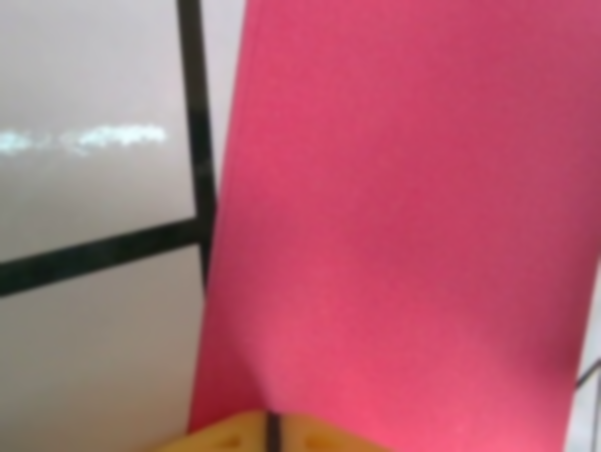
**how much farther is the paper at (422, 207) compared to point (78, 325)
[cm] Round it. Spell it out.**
four centimetres

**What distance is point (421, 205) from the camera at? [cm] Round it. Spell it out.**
eleven centimetres

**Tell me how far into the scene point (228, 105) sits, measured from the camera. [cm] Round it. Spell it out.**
eight centimetres

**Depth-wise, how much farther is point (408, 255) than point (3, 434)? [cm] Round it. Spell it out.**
four centimetres

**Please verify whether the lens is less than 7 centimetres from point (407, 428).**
no

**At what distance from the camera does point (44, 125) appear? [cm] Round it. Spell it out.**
six centimetres

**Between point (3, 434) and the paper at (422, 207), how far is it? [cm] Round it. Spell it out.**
eight centimetres

